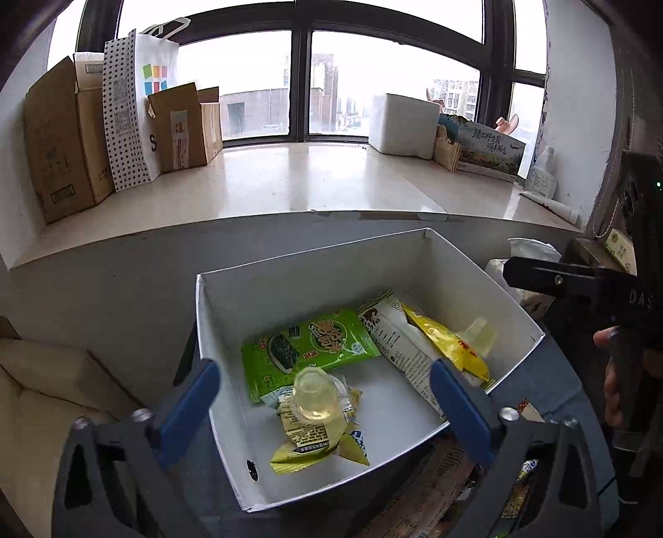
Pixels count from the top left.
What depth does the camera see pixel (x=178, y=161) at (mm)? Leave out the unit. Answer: 477
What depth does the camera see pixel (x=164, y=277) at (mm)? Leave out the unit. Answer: 323
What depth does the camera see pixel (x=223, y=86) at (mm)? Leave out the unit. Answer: 561
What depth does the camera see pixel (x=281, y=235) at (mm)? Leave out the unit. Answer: 319
